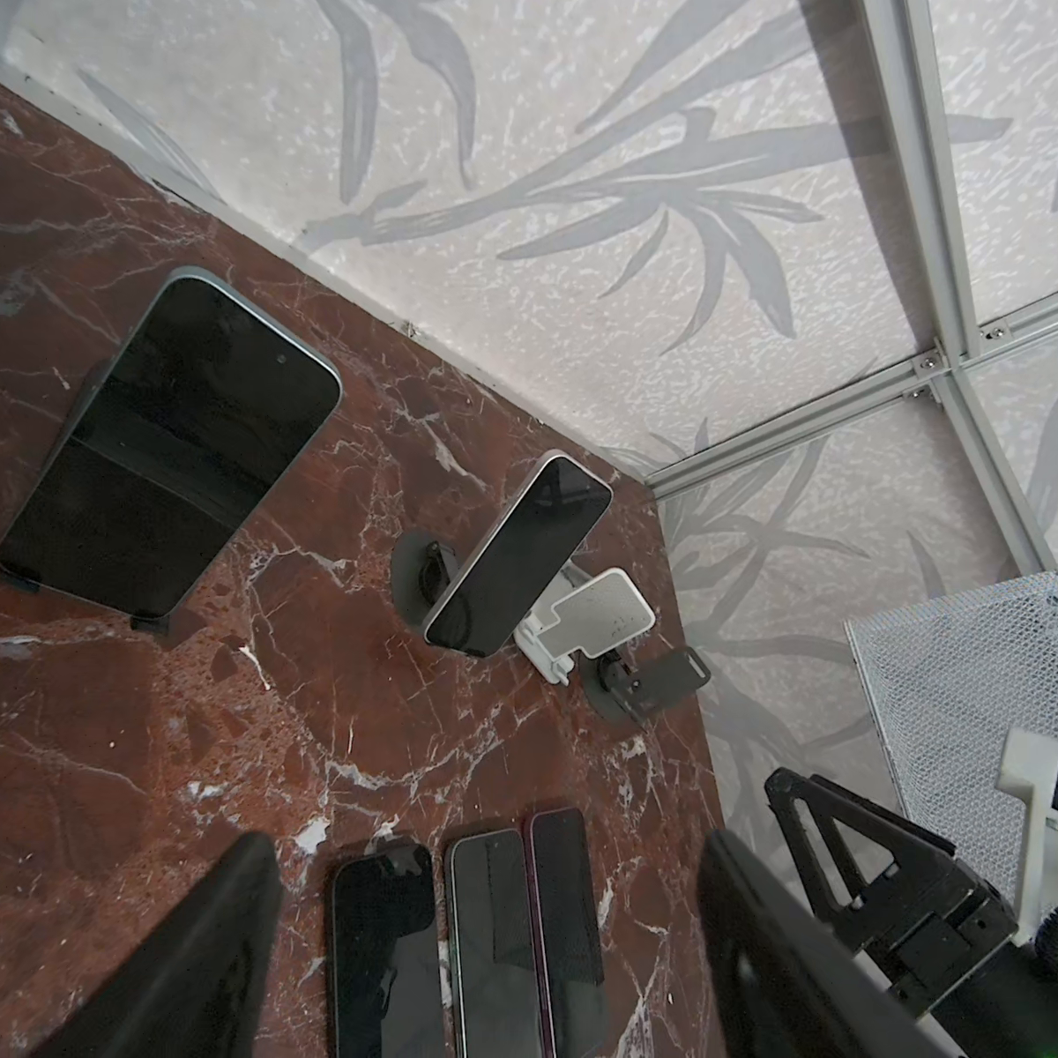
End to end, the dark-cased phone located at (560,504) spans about 0.145 m.
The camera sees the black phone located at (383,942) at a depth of 0.327 m.
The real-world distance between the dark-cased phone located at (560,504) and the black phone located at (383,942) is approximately 0.256 m.
